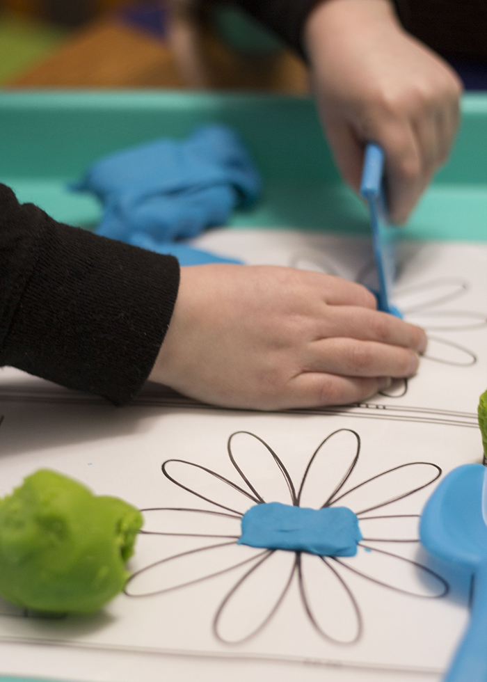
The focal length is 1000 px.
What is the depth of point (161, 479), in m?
0.410
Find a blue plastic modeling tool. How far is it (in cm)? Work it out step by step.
Pixel: (380, 226)
Endpoints: (370, 144), (391, 314)
Apparent span = √((391 − 370)² + (314 − 144)²) = 171 px
Physical span ≈ 8.2 cm
Depth = focal length × physical span / apparent span = 1000 × 8.2 / 171 = 48.0 cm
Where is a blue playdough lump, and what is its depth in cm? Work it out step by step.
Pixel: (302, 529)
Endpoints: (242, 524), (360, 534)
Apparent span = √((360 − 242)² + (534 − 524)²) = 118 px
Physical span ≈ 4.6 cm
Depth = focal length × physical span / apparent span = 1000 × 4.6 / 118 = 39.0 cm
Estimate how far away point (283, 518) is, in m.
0.389
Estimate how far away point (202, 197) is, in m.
0.541
